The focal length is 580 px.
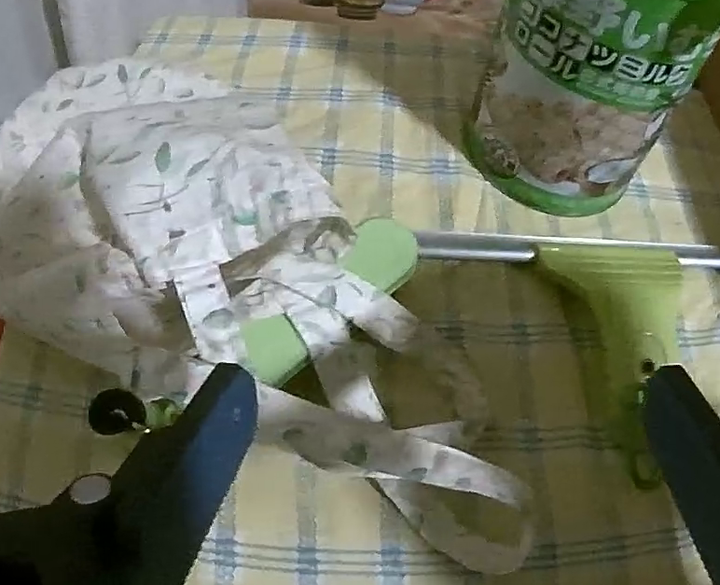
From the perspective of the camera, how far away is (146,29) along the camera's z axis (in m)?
0.34

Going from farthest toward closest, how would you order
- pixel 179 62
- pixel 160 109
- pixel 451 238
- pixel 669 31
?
pixel 179 62 → pixel 451 238 → pixel 160 109 → pixel 669 31

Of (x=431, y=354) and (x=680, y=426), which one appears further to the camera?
(x=431, y=354)

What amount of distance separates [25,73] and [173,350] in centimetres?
24.7

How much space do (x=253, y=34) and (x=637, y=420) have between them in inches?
12.03

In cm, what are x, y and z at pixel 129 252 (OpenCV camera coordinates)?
(-7.8, -1.1, 18.3)

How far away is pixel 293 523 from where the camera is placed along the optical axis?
0.20 meters

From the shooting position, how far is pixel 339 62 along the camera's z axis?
32.3cm

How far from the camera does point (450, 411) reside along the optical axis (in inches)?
8.74

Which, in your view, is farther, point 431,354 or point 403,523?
point 431,354

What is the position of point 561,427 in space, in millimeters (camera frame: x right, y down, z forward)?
(80, 57, 220)

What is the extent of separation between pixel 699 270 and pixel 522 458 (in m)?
0.15

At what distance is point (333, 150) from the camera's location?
0.29 m

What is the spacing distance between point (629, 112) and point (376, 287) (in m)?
0.13

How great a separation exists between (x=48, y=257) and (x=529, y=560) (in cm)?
21.5

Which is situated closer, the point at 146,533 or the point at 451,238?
the point at 146,533

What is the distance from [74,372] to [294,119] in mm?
171

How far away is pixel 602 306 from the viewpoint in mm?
227

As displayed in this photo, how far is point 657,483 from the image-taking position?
0.21 metres

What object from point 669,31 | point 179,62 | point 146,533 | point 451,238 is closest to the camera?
point 146,533

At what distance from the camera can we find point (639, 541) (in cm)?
19.5

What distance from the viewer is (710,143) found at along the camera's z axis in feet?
1.06

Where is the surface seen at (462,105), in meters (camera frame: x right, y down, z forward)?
(0.057, -0.106, 0.312)
